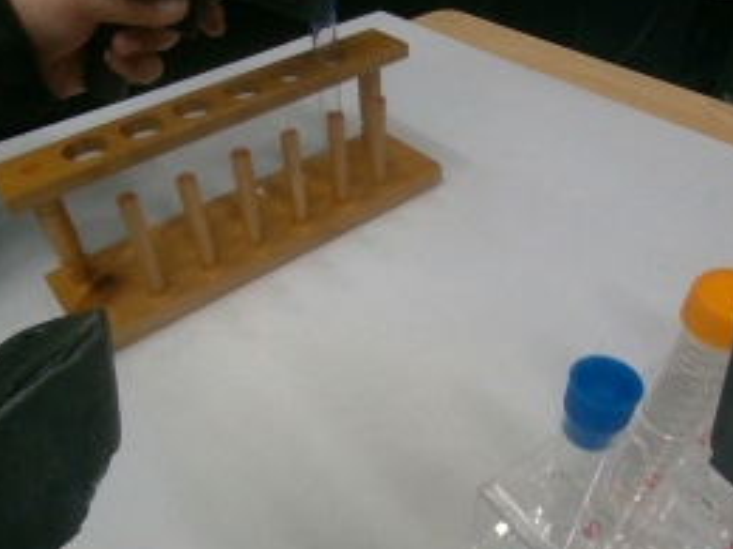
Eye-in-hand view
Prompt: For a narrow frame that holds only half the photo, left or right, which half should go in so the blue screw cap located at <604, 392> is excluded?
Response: left

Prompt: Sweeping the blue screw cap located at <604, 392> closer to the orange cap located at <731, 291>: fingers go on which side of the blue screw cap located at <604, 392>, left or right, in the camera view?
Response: left

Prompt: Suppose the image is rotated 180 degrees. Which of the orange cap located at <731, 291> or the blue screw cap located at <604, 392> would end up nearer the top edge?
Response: the blue screw cap

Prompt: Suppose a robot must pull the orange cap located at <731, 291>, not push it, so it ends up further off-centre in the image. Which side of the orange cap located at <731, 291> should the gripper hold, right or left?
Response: right

